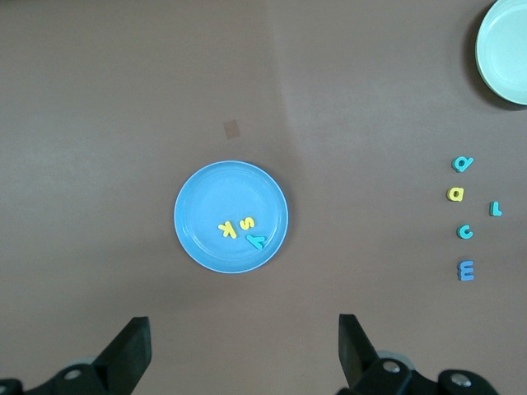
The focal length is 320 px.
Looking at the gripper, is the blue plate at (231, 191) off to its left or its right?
left
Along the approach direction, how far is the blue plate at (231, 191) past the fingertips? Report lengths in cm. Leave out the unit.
40.7
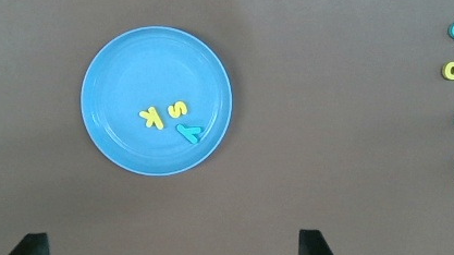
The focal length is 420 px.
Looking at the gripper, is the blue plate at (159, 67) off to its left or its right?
left
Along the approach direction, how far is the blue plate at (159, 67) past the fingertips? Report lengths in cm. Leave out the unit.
40.7
